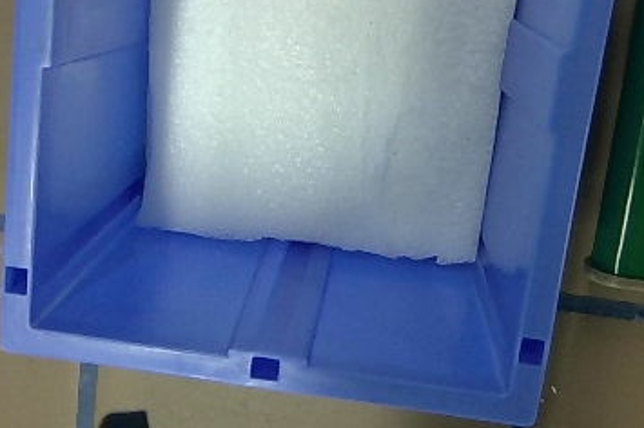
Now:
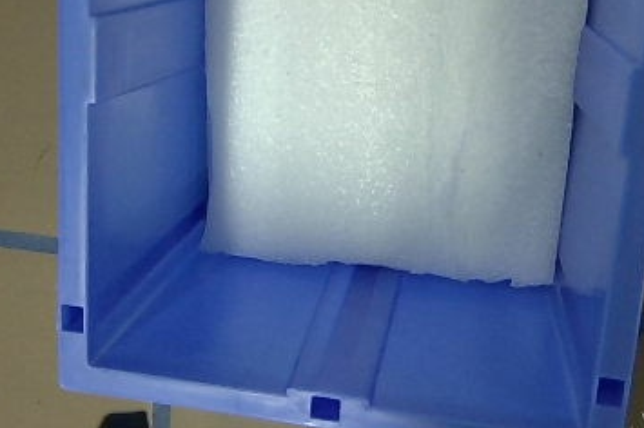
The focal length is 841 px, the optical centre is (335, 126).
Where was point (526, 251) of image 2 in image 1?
[452, 230]
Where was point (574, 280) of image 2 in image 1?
[496, 256]
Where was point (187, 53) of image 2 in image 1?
[134, 29]
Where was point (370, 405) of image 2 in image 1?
[309, 365]
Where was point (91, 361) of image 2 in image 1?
[33, 323]
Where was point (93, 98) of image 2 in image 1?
[48, 63]
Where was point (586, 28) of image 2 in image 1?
[514, 21]
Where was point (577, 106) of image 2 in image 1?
[504, 93]
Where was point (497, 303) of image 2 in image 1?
[424, 278]
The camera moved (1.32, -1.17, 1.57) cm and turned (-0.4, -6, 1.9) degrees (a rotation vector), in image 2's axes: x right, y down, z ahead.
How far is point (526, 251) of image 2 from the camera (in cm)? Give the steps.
Match in image 1: (452, 230)
Lens distortion: small
With the camera's turn undone = (452, 230) rotated by (0.4, 6, -1.9) degrees = (547, 221)
Shift in y = 221 − 251 = -30 px
Pixels from centre = 221 − 126 = 95 px
Depth = (focal length × move down − pixels from centre × move ahead) ÷ shift = (841 × (-1.17) − 95 × 1.57) ÷ (-30) = (-983.97 − 149.15) ÷ (-30) = -1133.12 ÷ (-30) = 37.8 cm
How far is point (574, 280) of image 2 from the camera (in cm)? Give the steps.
Match in image 1: (496, 256)
Lens distortion: small
With the camera's turn undone = (496, 256) rotated by (0.4, 6, -1.9) degrees = (594, 246)
Shift in y = 246 − 280 = -34 px
Pixels from centre = 246 − 126 = 120 px
Depth = (focal length × move down − pixels from centre × move ahead) ÷ shift = (841 × (-1.17) − 120 × 1.57) ÷ (-34) = (-983.97 − 188.4) ÷ (-34) = -1172.37 ÷ (-34) = 34.5 cm
